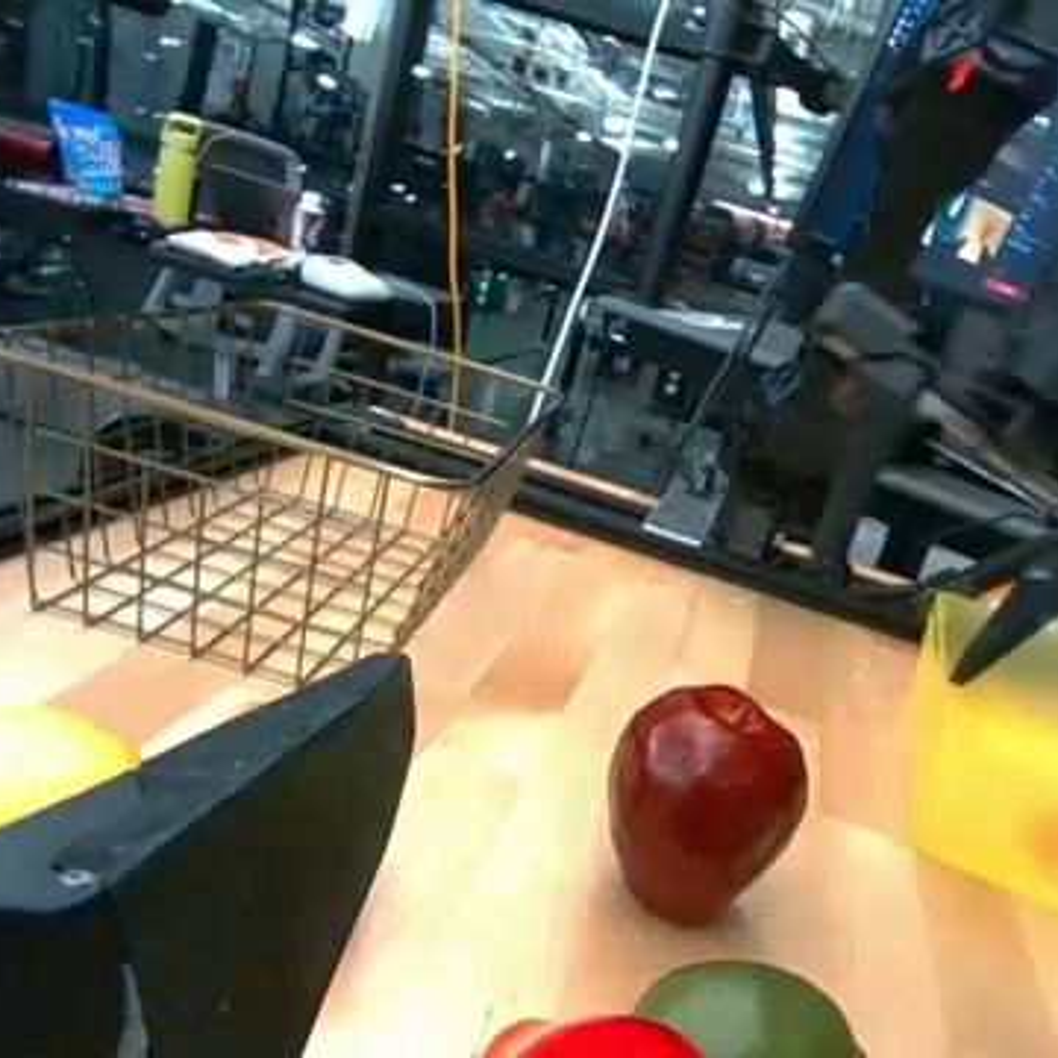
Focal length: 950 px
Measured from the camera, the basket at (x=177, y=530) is 54.8 centimetres away.
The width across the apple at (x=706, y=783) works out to 7.9 centimetres.
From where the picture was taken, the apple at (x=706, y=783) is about 33.7 centimetres away.
